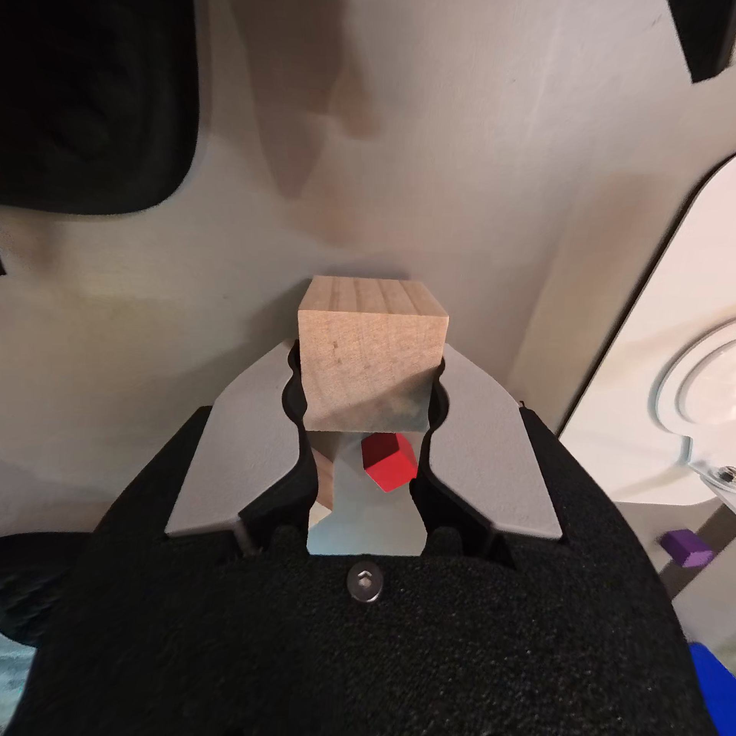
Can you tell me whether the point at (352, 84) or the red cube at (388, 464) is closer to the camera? point at (352, 84)
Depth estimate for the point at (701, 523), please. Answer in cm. 27.3
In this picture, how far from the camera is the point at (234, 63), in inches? 4.5
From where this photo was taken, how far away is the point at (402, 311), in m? 0.104
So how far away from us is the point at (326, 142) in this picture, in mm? 127
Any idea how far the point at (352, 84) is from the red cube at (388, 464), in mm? 176
